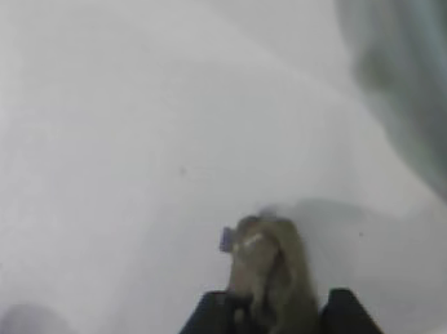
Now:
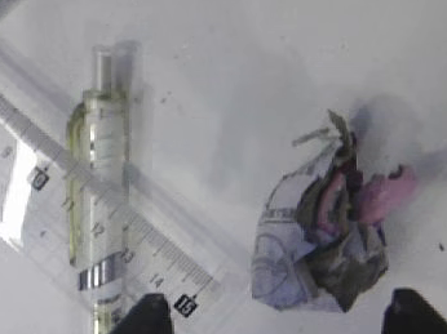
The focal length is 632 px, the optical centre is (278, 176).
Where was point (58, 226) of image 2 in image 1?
out of view
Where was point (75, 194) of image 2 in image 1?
out of view
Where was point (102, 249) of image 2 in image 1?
out of view
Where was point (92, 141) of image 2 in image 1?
out of view
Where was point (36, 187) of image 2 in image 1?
out of view
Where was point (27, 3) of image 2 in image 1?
out of view
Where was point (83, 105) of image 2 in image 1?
out of view
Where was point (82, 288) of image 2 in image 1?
out of view
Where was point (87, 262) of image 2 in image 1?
out of view
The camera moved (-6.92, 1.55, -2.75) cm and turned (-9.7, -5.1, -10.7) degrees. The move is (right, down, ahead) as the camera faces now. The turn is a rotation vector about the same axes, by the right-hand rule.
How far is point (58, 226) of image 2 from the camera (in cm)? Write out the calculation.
Same point in image 1: out of view, so can't triangulate
Depth ≈ 17.2 cm
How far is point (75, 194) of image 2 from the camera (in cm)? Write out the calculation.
Same point in image 1: out of view, so can't triangulate
Depth ≈ 16.6 cm
